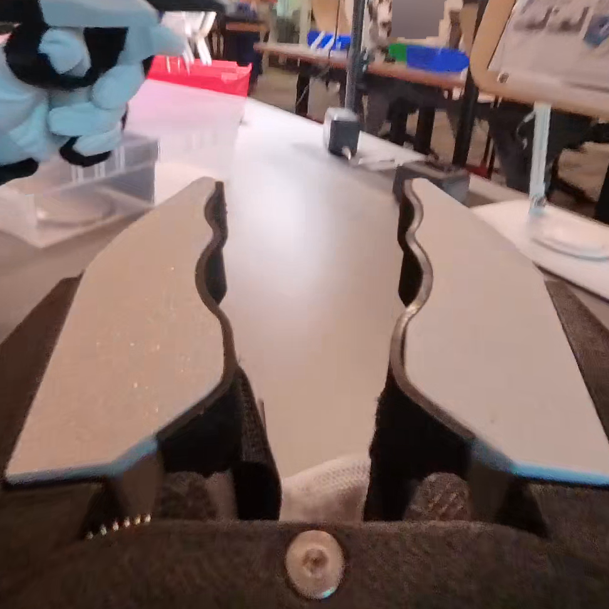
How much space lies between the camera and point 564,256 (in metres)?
0.500

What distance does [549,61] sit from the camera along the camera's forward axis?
18.26 inches

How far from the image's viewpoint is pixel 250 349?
345 millimetres

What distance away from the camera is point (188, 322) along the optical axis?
0.085 meters

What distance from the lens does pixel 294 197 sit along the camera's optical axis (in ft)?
1.976

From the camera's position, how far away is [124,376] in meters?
0.077

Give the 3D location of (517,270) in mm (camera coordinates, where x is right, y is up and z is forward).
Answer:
(40, 7, 94)

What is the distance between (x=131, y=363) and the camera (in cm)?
7.9

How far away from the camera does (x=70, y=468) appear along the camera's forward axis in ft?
0.220

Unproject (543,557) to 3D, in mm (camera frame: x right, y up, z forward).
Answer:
(24, -24, 56)

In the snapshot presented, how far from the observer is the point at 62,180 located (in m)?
0.421
